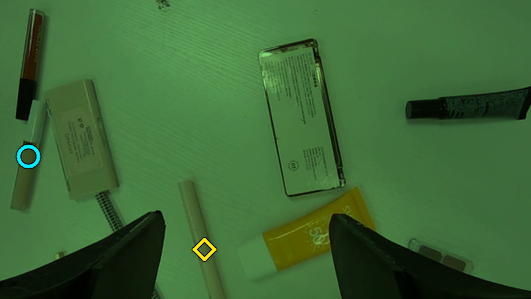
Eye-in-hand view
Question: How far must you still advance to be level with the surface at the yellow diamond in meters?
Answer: 0.071

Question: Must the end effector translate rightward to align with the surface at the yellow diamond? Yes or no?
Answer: No.

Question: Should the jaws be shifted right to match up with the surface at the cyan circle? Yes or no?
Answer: No.

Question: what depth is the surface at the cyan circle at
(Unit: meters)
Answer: 0.328

